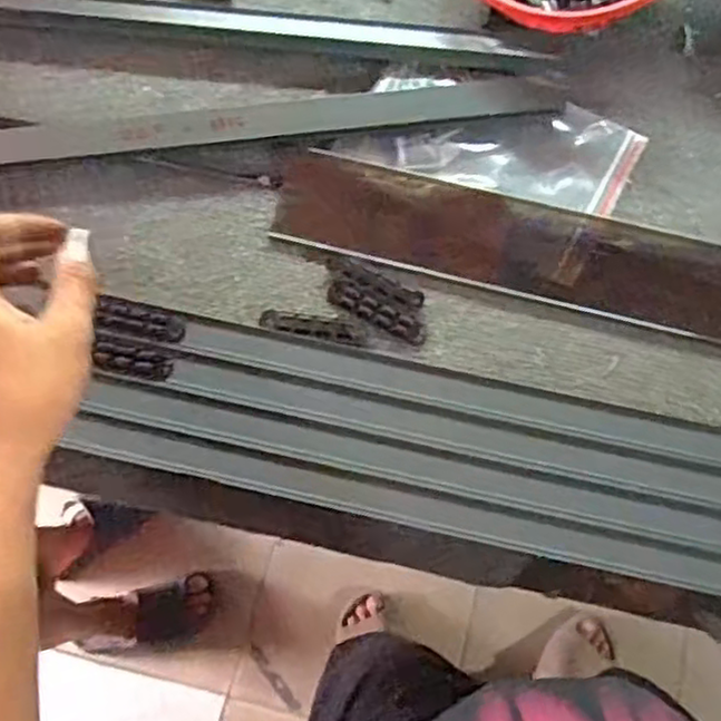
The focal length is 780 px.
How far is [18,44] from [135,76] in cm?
10.5

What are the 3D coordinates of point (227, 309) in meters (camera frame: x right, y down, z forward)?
(-0.096, -0.039, 0.608)

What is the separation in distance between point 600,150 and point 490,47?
0.423 feet

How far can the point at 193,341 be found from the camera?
1.941ft

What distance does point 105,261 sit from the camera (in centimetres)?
62.9

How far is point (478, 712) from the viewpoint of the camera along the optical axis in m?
0.445

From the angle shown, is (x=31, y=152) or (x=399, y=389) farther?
(x=31, y=152)

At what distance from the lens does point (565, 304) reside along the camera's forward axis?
56.7 cm

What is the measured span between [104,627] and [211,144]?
1.175 meters

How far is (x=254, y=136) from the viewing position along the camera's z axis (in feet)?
2.094

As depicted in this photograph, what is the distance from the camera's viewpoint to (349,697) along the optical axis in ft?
2.263

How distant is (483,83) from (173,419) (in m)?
0.351

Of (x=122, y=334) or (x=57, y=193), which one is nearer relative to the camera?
(x=122, y=334)

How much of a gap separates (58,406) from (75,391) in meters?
0.012

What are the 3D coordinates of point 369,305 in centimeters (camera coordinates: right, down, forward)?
(0.9, -4.2, 59.0)

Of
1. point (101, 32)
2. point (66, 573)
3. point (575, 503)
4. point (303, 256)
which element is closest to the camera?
point (575, 503)

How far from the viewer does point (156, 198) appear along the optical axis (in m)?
0.640

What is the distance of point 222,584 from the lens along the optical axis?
5.139ft

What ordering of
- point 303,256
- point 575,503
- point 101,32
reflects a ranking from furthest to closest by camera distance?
point 101,32 → point 303,256 → point 575,503

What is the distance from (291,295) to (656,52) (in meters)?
0.346

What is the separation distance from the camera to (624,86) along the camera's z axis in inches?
23.26

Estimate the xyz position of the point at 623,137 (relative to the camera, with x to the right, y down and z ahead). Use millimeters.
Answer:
(206, -175, 583)
